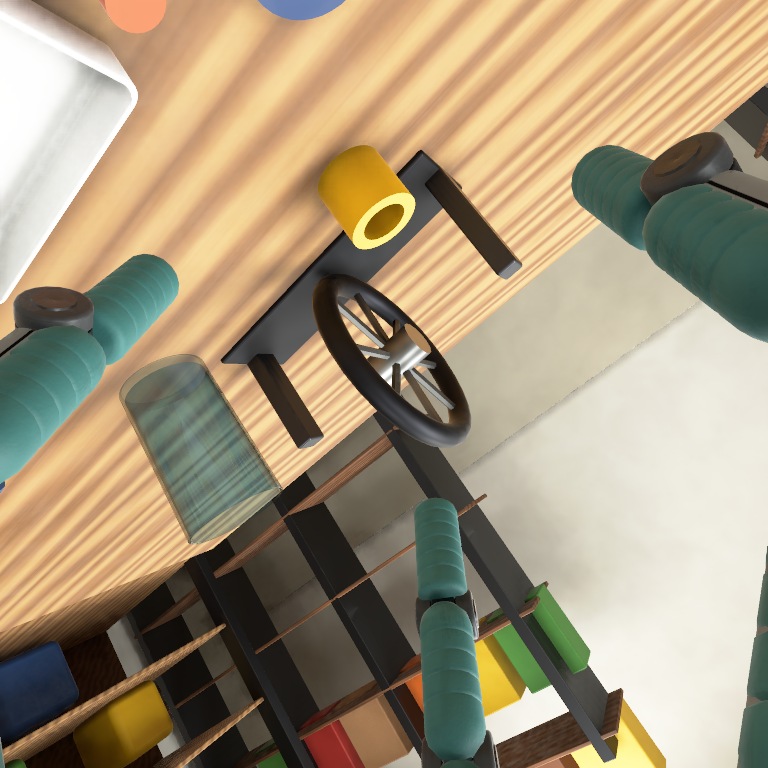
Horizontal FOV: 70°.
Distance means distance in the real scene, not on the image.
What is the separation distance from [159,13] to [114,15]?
15 millimetres

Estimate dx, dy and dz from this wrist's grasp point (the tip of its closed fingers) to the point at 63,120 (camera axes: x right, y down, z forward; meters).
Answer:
(-0.155, -0.113, 0.092)

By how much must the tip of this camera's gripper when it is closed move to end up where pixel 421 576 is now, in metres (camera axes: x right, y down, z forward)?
(0.009, 0.074, 0.008)

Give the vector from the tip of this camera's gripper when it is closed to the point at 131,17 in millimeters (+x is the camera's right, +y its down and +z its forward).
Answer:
(-87, -111, 16)

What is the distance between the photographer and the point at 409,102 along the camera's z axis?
1.287ft

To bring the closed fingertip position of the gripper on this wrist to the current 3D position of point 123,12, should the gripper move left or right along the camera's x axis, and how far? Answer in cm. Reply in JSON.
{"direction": "left", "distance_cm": 8.9}

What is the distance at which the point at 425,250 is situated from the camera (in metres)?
0.611

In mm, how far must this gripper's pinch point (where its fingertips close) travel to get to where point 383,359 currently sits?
336

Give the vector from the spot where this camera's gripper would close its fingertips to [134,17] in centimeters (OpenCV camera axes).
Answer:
(-8.7, -11.1, 1.7)

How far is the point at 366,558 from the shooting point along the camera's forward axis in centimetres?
359.4

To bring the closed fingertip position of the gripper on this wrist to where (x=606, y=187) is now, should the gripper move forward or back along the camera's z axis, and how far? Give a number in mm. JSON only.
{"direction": "back", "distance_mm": 48}

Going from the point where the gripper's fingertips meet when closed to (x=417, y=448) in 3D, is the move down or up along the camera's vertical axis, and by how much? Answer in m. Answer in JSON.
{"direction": "down", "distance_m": 0.330}

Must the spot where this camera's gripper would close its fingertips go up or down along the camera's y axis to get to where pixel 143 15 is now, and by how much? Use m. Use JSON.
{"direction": "up", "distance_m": 0.113}

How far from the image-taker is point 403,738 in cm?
282.1

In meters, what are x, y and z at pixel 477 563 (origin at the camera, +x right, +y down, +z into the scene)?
(0.422, 0.810, 2.464)

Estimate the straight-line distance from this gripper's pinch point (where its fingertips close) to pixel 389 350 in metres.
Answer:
0.334

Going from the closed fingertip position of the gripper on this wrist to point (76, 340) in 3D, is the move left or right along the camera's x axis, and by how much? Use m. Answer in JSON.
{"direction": "left", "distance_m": 0.065}

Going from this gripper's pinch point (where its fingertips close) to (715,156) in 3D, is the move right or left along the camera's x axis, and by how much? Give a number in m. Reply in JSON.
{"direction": "right", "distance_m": 0.054}
